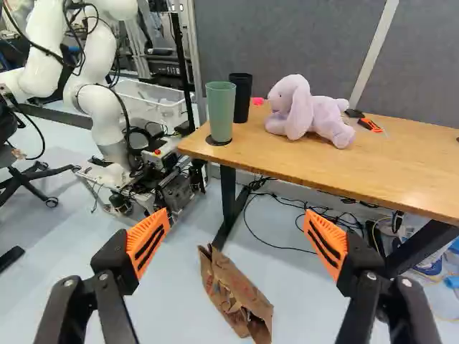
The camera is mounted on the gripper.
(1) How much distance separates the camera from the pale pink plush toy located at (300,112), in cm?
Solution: 51.3 centimetres
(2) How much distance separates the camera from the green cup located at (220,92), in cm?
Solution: 45.4 centimetres
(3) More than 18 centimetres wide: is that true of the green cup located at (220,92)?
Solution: no
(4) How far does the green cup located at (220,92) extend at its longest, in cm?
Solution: 17.8 centimetres
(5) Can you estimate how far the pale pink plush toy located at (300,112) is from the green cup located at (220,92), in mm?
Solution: 242 millimetres
